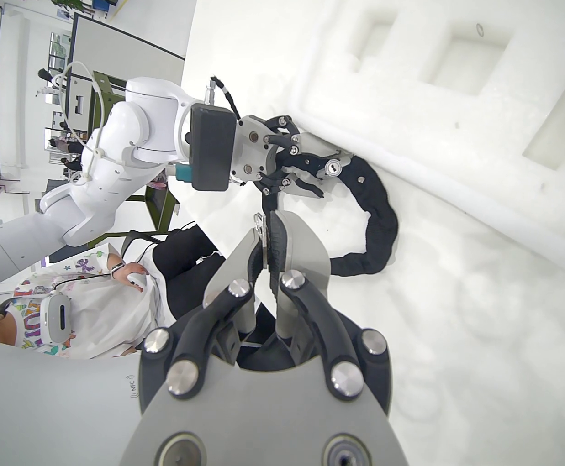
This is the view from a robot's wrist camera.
Looking at pixel x=408, y=33 and pixel x=341, y=52, the one further back is pixel x=341, y=52.
Pixel x=149, y=36 appears at a camera distance of 113.0 inches.
From where the picture was taken, pixel x=274, y=73 is about 13.3 inches away.
Pixel x=318, y=159 sits 9.8 inches from the camera.
The estimated depth of pixel x=312, y=120 from the camera is 10.0 inches.
The estimated depth of pixel x=470, y=395 from the camera is 7.9 inches.
The 3D distance between pixel x=312, y=120 and pixel x=318, y=159 comes to 1.9 inches.
